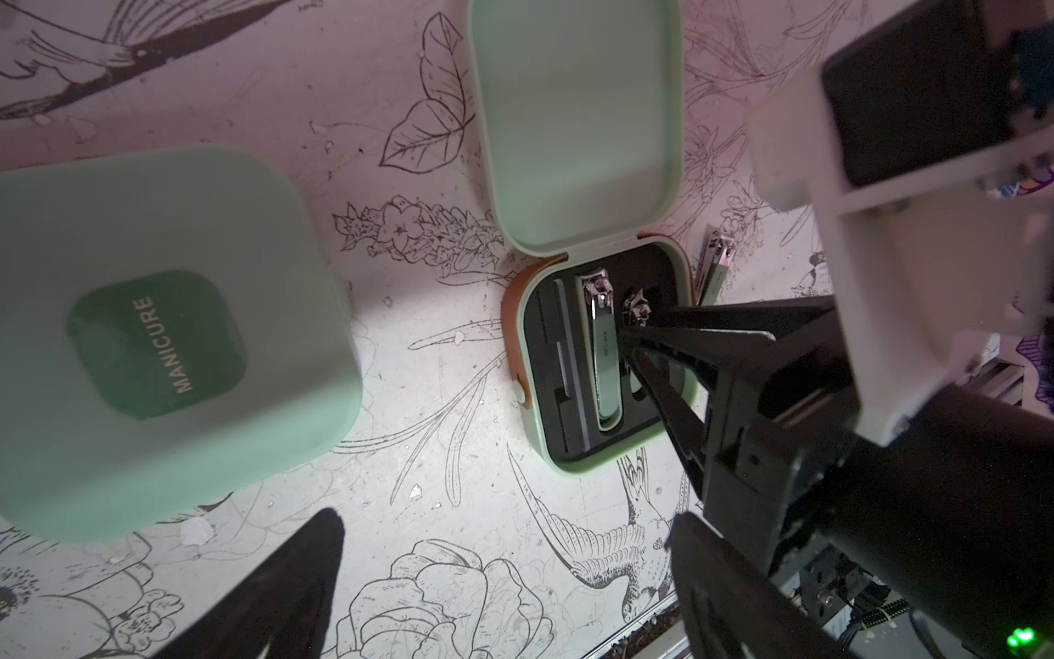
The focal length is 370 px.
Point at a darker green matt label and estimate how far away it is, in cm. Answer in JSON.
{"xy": [155, 337], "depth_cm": 11.7}
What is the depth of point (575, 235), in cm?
19.8
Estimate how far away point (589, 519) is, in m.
0.228
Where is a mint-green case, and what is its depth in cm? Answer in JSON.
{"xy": [181, 369], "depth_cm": 12.1}
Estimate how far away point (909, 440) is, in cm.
10.2
